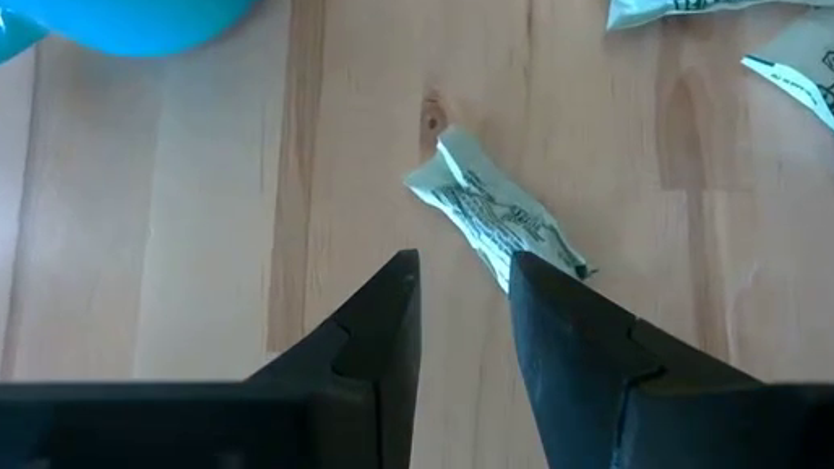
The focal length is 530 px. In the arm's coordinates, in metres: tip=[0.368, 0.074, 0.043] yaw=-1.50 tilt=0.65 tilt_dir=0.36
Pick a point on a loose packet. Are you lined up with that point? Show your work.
Loose packet: at (498, 216)
Where the gripper would land, going straight down: (484, 285)
Offset right in the picture ≈ 0.005 m
Offset up in the picture ≈ 0.017 m
Picture right, in the arm's axes = (cos(yaw), sin(yaw)) = (cos(-1.50), sin(-1.50)) = (0.071, -0.997)
Picture up, in the arm's axes = (-sin(yaw), cos(yaw)) = (0.997, 0.071)
Move = offset right · picture right + offset up · picture up = 0.005 · (0.071, -0.997) + 0.017 · (0.997, 0.071) = (0.017, -0.004) m
Target = tip + move = (0.368, 0.074) + (0.017, -0.004) = (0.385, 0.070) m
Distance to move = √(0.017² + (-0.004)²) = 0.017 m
Lined up (within 0.02 m)? 0.017 < 0.02, so yes
